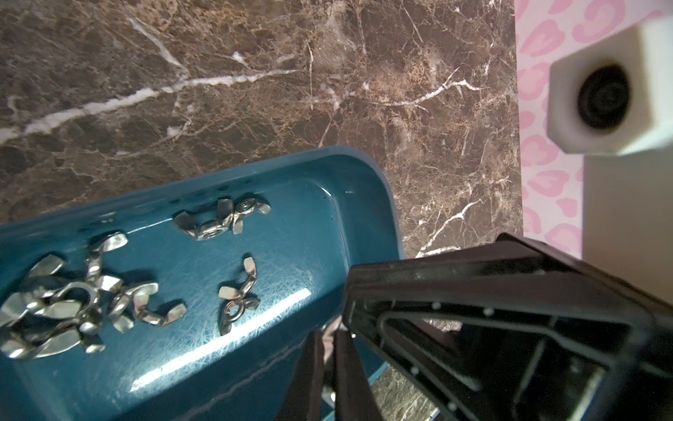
Question: How far off is the spot at (269,139) from whoever took this picture? Answer in millimetres. Use a full sentence.
Answer: The camera's distance to the spot at (269,139) comes out to 193 millimeters.

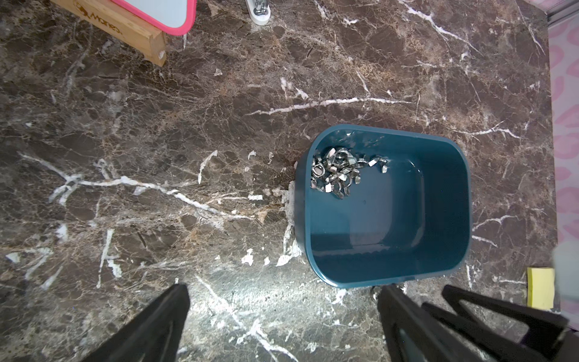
Question: How far off is the spot at (102,236) from whoever took this picture? Answer in millimetres. Use a full sentence.
Answer: The camera's distance to the spot at (102,236) comes out to 206 millimeters.

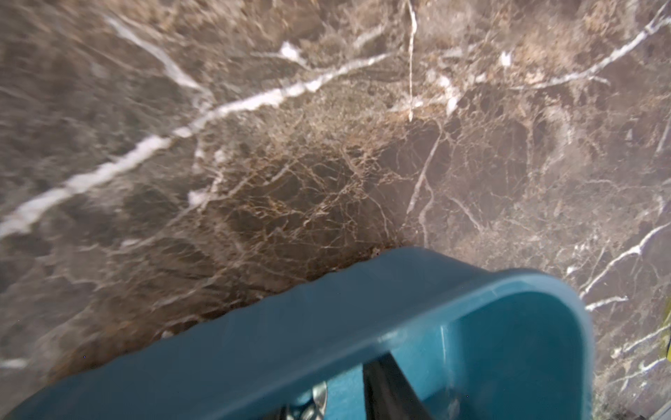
Question: How far off is the spot at (592,145) from whoever took this picture? Answer in millimetres. Use a full sentence.
Answer: The camera's distance to the spot at (592,145) comes out to 167 millimeters.

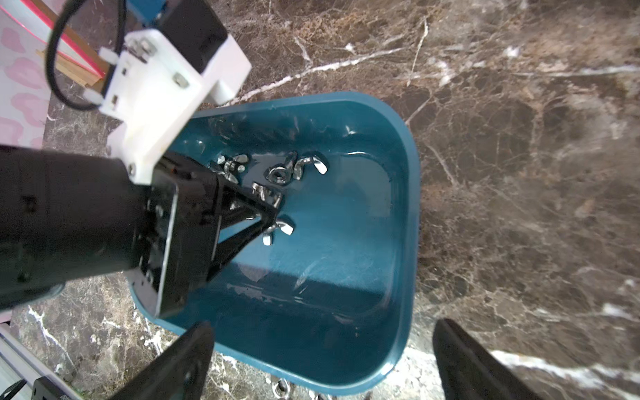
Question: How far off is the spot at (523,163) from whoever took this picture? Answer in millimetres. Use a full sentence.
Answer: The camera's distance to the spot at (523,163) comes out to 159 millimeters.

